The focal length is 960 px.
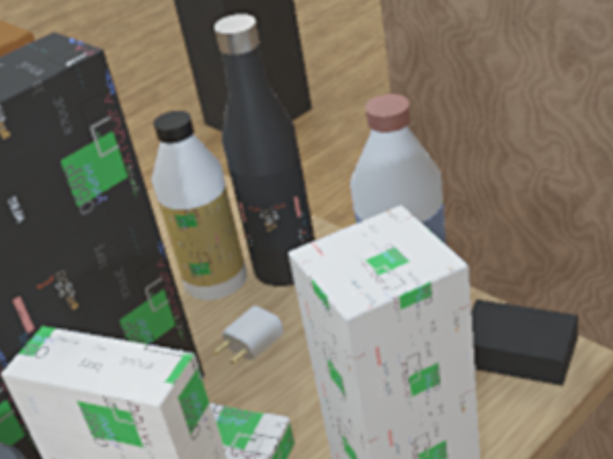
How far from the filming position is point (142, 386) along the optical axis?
488mm

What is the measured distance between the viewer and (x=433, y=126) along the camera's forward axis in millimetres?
1210

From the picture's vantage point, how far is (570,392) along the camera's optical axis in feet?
2.243

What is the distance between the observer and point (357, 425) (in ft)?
1.768

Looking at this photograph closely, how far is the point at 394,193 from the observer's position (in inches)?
26.12

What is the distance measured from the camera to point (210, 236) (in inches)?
31.37

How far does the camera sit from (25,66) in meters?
0.588

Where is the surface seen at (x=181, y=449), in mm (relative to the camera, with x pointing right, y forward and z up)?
(-65, 501, -115)

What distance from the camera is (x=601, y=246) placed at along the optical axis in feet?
3.630

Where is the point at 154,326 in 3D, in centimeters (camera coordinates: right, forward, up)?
(-10.9, 70.0, -7.1)

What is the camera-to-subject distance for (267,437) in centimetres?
65.8

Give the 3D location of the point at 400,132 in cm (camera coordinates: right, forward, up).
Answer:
(6.5, 65.6, 6.6)
